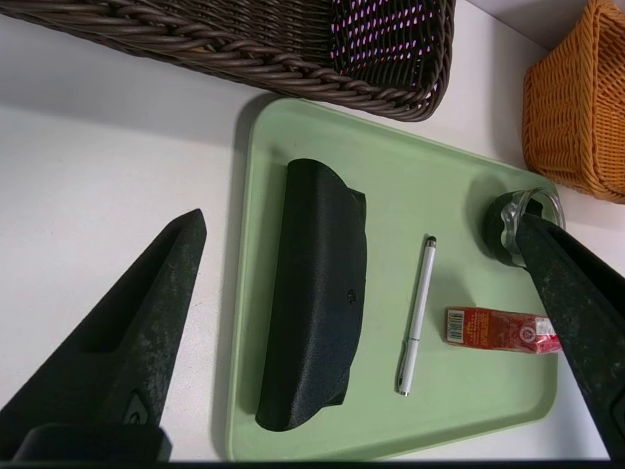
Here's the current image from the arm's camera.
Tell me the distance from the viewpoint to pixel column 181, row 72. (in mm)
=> About 276 mm.
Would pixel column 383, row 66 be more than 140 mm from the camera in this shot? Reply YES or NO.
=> YES
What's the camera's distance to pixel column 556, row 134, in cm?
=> Somewhere near 41.9 cm.
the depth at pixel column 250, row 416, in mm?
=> I'd say 284 mm.
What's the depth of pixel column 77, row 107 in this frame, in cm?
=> Pixel column 77, row 107 sits about 24.5 cm away.
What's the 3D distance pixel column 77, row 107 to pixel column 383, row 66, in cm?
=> That's roughly 19.1 cm.
